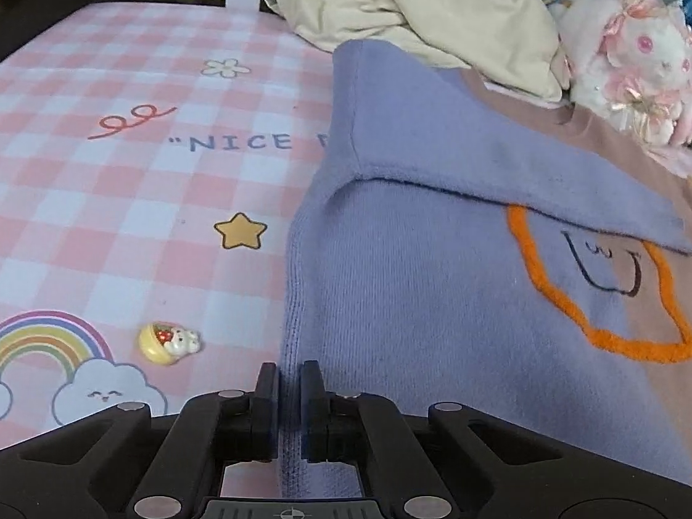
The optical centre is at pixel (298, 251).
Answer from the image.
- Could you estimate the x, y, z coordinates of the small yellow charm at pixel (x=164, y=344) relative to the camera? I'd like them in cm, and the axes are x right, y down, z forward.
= (-5.0, 3.2, 17.0)
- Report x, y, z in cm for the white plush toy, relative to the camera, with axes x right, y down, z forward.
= (35.9, -20.5, 35.1)
